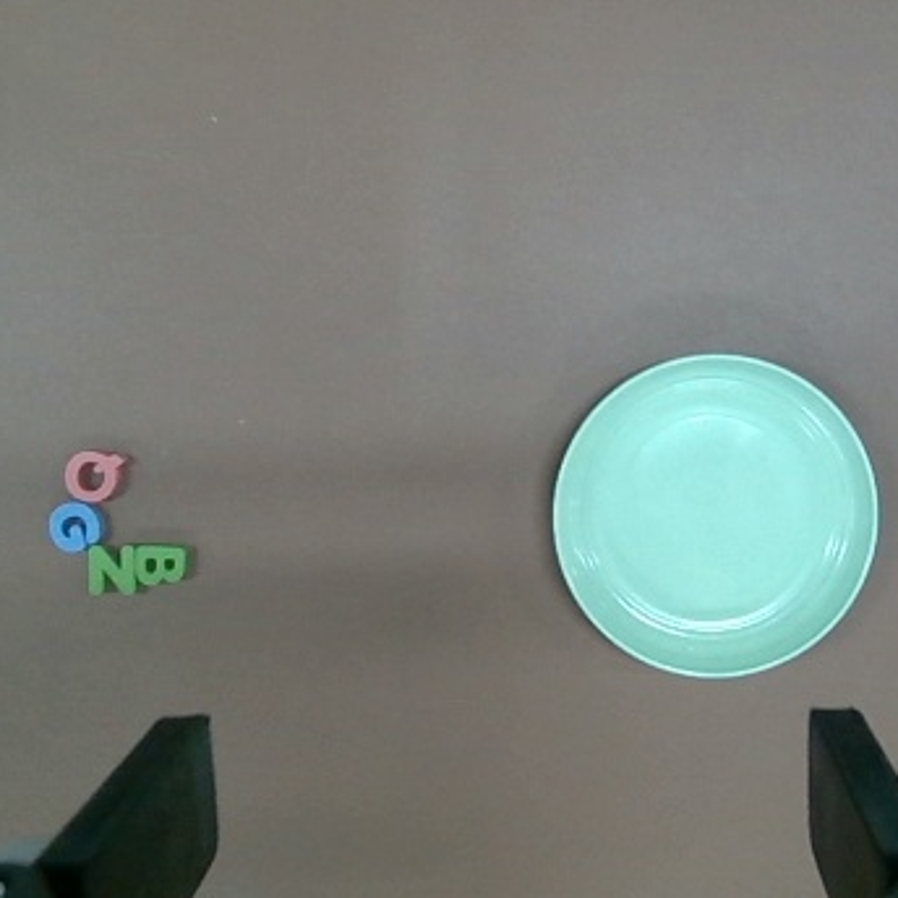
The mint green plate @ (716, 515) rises 2 centimetres from the table.
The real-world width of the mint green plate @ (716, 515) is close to 20 centimetres.
